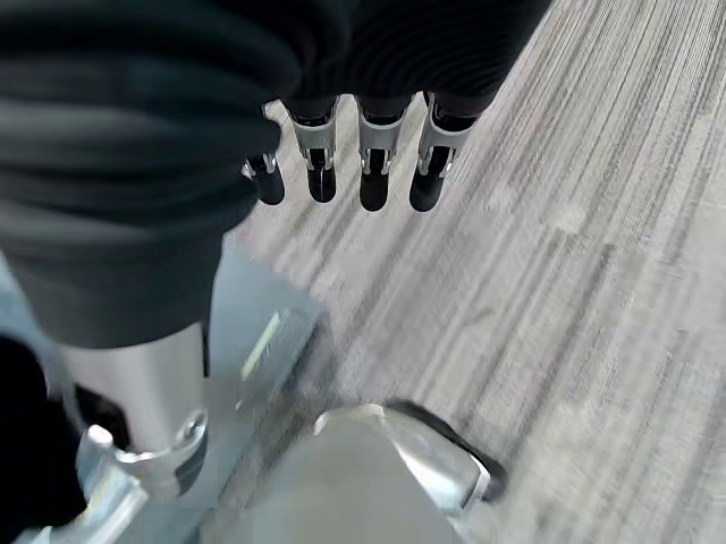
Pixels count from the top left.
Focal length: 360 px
Which is further off, the point at (x=673, y=245) or the point at (x=647, y=68)? point at (x=647, y=68)
Camera distance of the point at (x=339, y=487) (inches)? 8
Which is nearer in depth, the point at (x=191, y=275) or the point at (x=626, y=295)? point at (x=191, y=275)
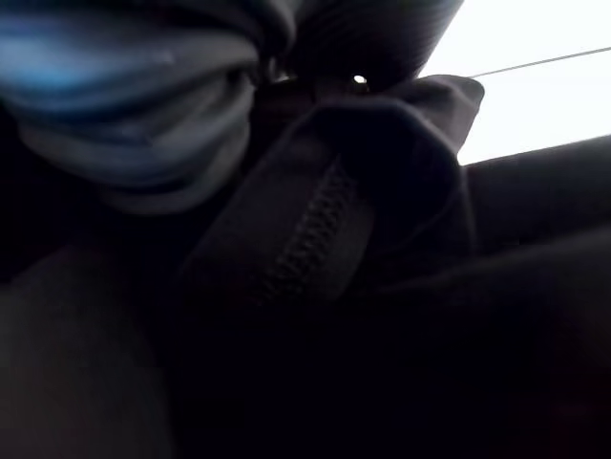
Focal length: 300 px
Camera distance of the point at (x=53, y=42) (inches)? 3
